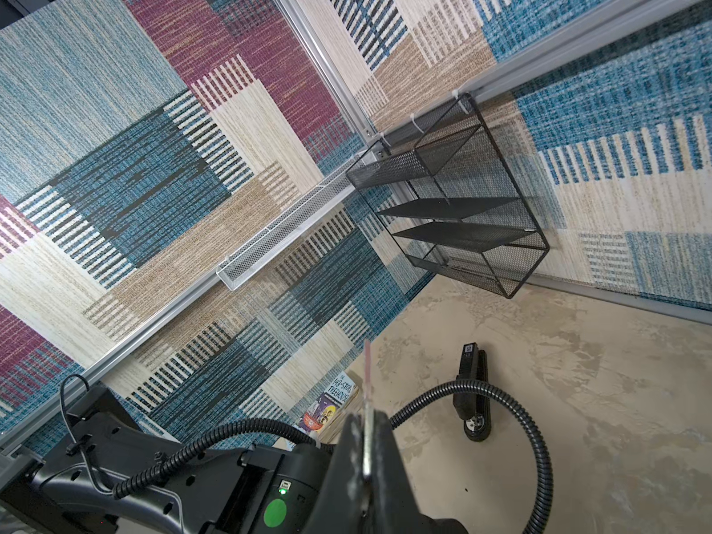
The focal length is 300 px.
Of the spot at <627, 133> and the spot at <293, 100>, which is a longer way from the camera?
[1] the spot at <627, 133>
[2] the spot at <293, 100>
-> [2] the spot at <293, 100>
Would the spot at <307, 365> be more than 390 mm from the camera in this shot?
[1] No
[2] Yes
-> [2] Yes
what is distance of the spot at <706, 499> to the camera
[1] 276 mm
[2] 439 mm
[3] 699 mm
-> [1] 276 mm
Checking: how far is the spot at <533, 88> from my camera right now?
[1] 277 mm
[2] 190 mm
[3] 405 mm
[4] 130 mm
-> [3] 405 mm
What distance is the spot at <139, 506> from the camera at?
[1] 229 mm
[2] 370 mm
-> [1] 229 mm
